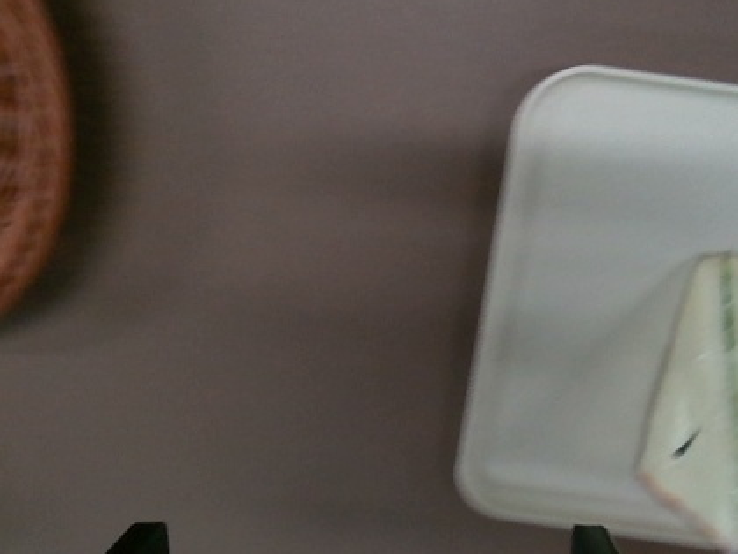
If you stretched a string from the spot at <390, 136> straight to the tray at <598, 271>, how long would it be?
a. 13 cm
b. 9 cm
a
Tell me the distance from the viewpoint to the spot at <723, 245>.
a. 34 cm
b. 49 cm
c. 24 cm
a
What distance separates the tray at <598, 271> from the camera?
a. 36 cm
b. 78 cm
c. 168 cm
a
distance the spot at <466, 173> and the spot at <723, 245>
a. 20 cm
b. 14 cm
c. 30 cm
b
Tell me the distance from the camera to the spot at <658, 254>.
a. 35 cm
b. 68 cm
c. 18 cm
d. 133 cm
a
